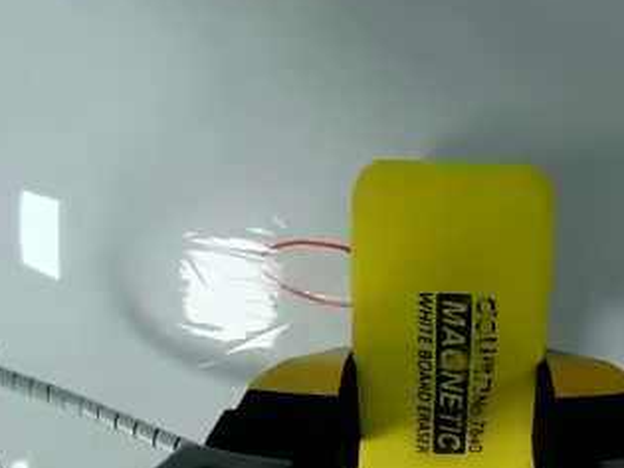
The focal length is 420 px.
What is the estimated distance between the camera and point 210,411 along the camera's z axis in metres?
0.186

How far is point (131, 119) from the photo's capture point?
180 mm

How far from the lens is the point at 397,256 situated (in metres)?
0.090

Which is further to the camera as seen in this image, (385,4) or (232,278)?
(232,278)

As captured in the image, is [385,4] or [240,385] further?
[240,385]

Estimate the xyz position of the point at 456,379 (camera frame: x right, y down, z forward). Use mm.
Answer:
(30, 34, 87)

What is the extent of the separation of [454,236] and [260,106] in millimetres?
102

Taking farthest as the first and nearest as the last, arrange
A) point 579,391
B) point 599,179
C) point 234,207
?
point 234,207 > point 599,179 > point 579,391

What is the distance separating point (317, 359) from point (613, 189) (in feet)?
0.391

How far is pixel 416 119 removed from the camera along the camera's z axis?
142mm

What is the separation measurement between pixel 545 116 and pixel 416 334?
0.096m

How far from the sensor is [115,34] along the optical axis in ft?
0.593

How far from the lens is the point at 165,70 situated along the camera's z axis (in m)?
0.172

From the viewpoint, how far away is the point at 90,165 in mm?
192

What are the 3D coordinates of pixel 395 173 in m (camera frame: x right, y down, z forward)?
(0.018, -0.013, 0.091)

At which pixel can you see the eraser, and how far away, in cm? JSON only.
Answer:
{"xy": [454, 346], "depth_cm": 8.7}

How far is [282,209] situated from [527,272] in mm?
100

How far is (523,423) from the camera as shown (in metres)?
0.082
